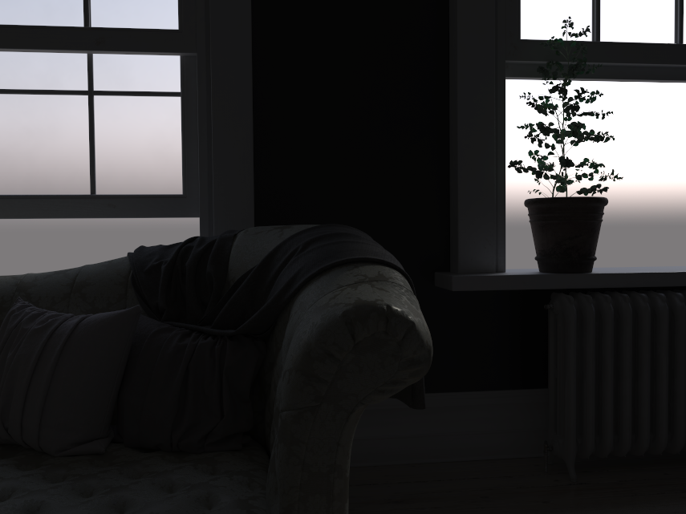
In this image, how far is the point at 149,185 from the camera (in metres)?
3.20

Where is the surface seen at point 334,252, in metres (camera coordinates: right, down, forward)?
(-0.03, -0.01, 2.09)

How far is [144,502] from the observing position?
1759 mm

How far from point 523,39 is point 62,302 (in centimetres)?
233

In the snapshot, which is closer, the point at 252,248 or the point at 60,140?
the point at 252,248

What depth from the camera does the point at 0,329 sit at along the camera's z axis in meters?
2.37

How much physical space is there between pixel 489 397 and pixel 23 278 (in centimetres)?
215

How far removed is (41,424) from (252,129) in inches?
61.3

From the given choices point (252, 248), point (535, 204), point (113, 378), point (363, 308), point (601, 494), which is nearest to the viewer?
point (363, 308)

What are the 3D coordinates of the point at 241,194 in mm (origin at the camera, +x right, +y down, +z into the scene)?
(-450, -276, 3144)

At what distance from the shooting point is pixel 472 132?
3273 mm

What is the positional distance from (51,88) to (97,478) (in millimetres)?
1906

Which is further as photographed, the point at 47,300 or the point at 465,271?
the point at 465,271

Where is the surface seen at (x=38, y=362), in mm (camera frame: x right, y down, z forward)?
(-937, 326, 2188)

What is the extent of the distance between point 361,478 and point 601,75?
87.3 inches

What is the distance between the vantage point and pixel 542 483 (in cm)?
311

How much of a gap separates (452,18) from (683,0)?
1.16 meters

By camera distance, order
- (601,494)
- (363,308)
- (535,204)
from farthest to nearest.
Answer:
1. (535,204)
2. (601,494)
3. (363,308)

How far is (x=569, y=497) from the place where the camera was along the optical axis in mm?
2941

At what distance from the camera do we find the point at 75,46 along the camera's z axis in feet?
10.0

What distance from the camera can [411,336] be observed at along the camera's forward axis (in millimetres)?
1662

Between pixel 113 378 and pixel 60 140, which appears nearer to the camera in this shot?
pixel 113 378

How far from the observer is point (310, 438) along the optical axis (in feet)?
5.47
